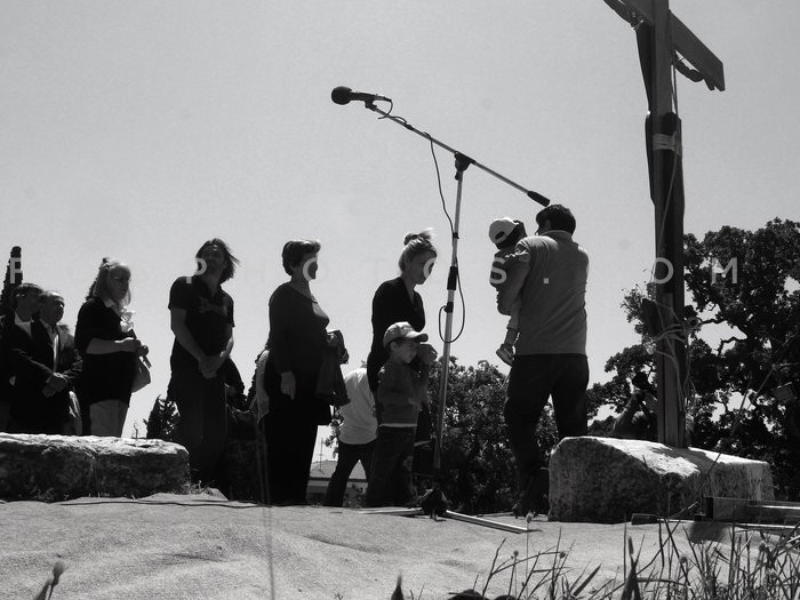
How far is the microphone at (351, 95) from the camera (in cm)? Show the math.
Edge pixels: (330, 98), (390, 98)
Physical size parallel to the image plane ≈ 39.1 cm
Size in the image = 390 − 330 = 60 px
Focal length ≈ 910 px
Distance = focal length × physical size / size in the image = 910 × 39.1 / 60 = 593.0 cm
